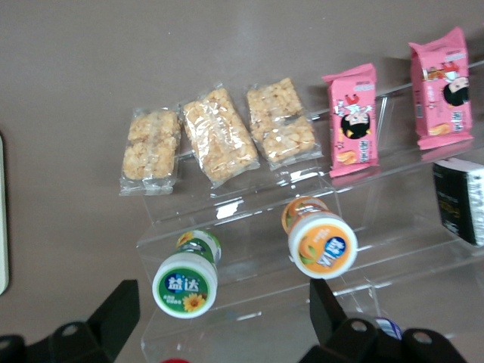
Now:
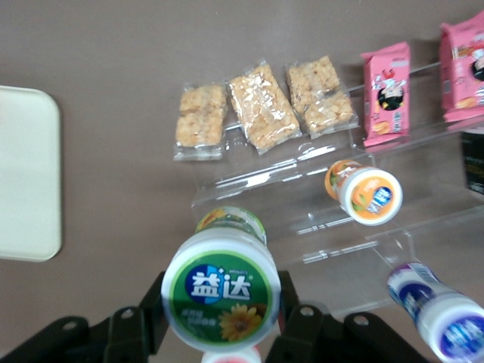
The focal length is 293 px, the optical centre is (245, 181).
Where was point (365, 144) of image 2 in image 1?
[331, 174]
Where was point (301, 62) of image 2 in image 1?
[260, 85]
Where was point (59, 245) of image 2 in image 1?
[5, 284]
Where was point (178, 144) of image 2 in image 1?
[124, 177]
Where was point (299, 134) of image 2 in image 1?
[257, 165]
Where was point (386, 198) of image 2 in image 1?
[339, 249]
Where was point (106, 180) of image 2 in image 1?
[56, 212]
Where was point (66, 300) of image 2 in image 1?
hidden
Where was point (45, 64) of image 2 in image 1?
out of view
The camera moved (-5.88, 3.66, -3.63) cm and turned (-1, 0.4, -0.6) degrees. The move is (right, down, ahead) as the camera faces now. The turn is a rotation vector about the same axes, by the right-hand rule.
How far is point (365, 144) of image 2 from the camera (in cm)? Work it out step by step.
Same point in image 1: (331, 174)
Lens distortion: small
With the camera's turn undone = (331, 174) rotated by (1, -0.4, 0.6) degrees = (329, 170)
Shift in x = 329 − 365 = -36 px
Pixels from centre = 329 − 245 = 84 px
Depth = (focal length × move right − pixels from centre × move ahead) / shift = (293 × (-5.88) − 84 × (-3.63)) / (-36) = (-1722.84 − (-304.92)) / (-36) = -1417.92 / (-36) = 39.4 cm
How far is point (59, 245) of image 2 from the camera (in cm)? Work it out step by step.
Same point in image 1: (5, 284)
Lens distortion: small
With the camera's turn undone = (5, 284) rotated by (1, -0.4, 0.6) degrees = (2, 276)
Shift in x = 2 − 59 = -57 px
Pixels from centre = 2 − 245 = -243 px
Depth = (focal length × move right − pixels from centre × move ahead) / shift = (293 × (-5.88) − (-243) × (-3.63)) / (-57) = (-1722.84 − 882.09) / (-57) = -2604.93 / (-57) = 45.7 cm
